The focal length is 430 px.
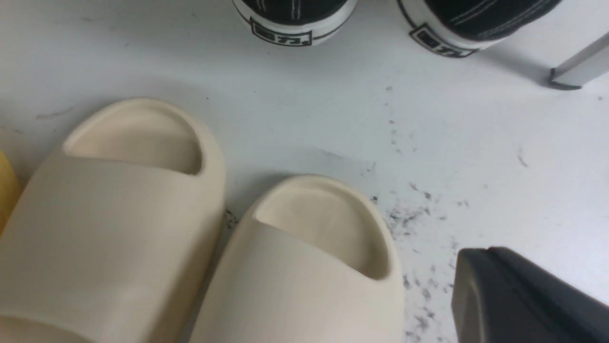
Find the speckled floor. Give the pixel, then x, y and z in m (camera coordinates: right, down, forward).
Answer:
(476, 157), at (0.113, -0.012, 0.285)

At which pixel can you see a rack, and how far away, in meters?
(581,66), 0.264 meters

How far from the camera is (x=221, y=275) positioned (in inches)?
8.65

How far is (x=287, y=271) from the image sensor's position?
0.21 metres

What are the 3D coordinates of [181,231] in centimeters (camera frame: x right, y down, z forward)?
(-6.5, 3.0, 23.0)

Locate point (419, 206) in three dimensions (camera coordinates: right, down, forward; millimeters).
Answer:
(75, 20, 279)

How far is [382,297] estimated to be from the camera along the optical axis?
9.05 inches

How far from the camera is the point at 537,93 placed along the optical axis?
0.29m

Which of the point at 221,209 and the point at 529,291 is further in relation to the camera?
the point at 221,209

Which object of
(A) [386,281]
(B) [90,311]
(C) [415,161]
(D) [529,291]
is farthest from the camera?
(C) [415,161]

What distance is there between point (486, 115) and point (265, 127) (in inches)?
5.84

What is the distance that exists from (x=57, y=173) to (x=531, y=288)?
0.23 metres

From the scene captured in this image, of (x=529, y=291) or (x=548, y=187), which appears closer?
(x=529, y=291)

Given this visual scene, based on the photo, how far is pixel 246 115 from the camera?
291 millimetres

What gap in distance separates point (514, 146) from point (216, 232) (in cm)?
20.0

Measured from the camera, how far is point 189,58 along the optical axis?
29.8 centimetres

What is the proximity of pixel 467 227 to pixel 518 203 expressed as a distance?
0.04 meters

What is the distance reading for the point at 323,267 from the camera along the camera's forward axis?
21.8 centimetres

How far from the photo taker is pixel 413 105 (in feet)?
0.96
